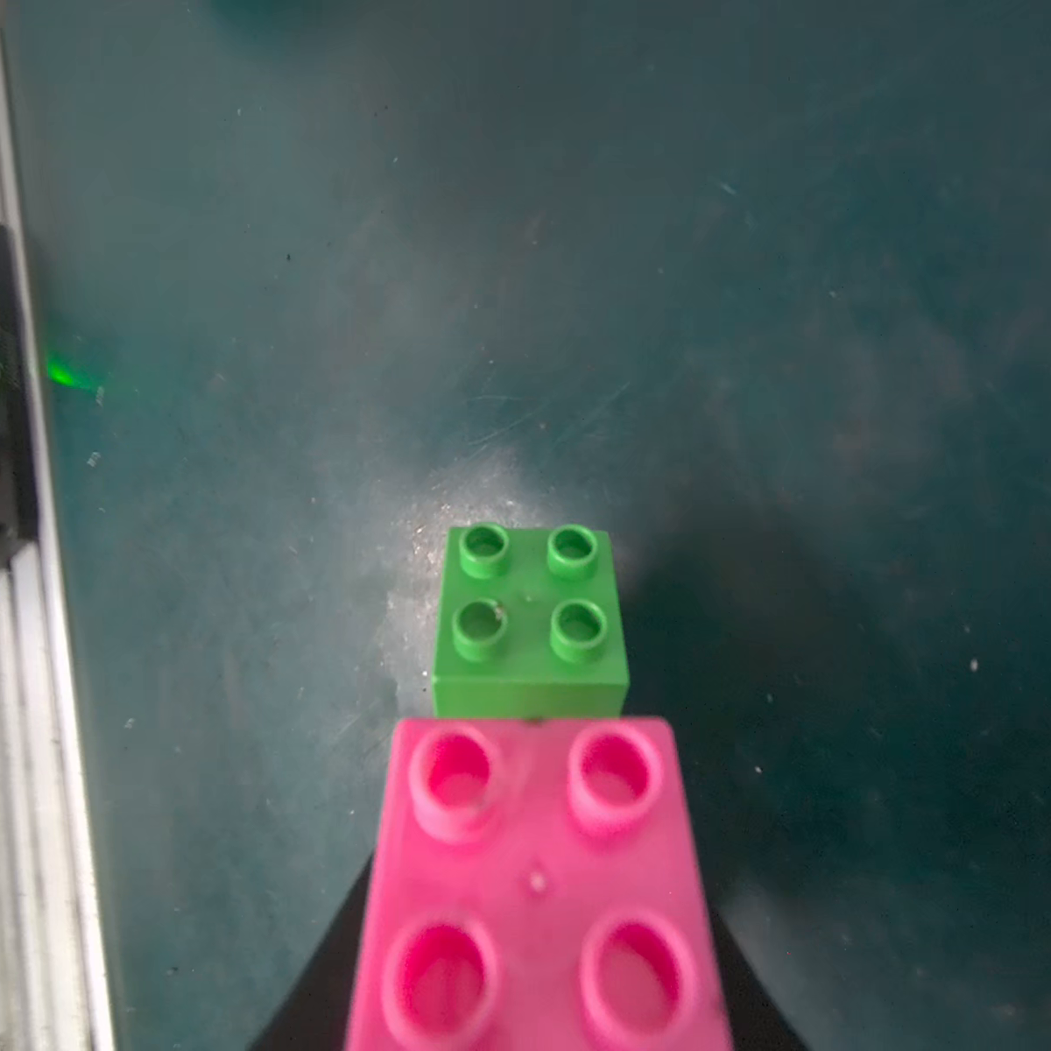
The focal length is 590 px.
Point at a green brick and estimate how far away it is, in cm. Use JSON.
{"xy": [528, 662], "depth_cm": 8.7}
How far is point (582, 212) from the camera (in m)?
0.170
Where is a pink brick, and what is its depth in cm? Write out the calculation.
Pixel: (534, 925)
Edge pixels: (371, 884), (700, 884)
Apparent size = 700 − 371 = 329 px
True size ≈ 3.6 cm
Depth = focal length × true size ÷ apparent size = 590 × 3.6 ÷ 329 = 6.5 cm
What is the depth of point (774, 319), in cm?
14.3
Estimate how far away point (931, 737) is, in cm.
12.1
